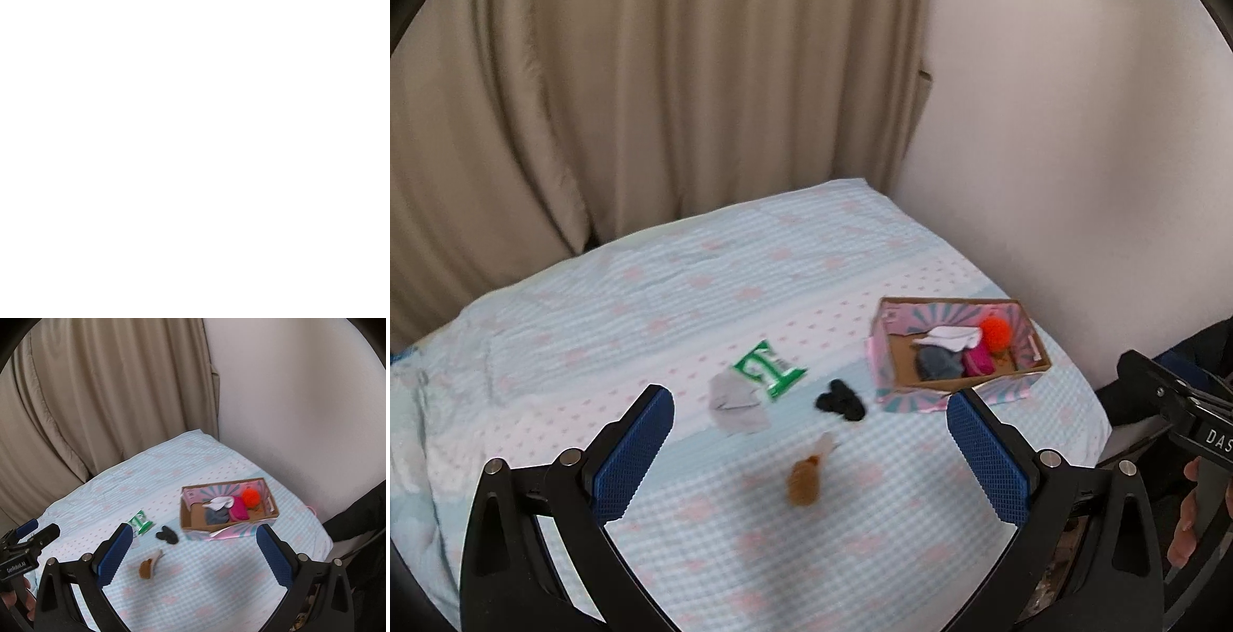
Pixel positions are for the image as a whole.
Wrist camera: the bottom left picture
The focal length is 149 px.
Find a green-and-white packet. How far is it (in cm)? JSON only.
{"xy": [139, 523], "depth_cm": 54.9}
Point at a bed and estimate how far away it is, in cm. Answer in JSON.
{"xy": [205, 595], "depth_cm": 35.3}
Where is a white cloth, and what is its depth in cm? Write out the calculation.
Location: (220, 502)
Edges: (202, 506), (234, 500)
Apparent size = sqrt((234 - 202)**2 + (506 - 500)**2) = 33 px
Actual size ~ 11.6 cm
Depth = focal length * actual size / apparent size = 149 * 11.6 / 33 = 52.4 cm
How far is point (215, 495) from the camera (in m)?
0.564
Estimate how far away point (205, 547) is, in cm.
47.3
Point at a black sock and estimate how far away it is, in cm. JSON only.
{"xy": [167, 534], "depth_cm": 51.0}
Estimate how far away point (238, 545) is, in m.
0.452
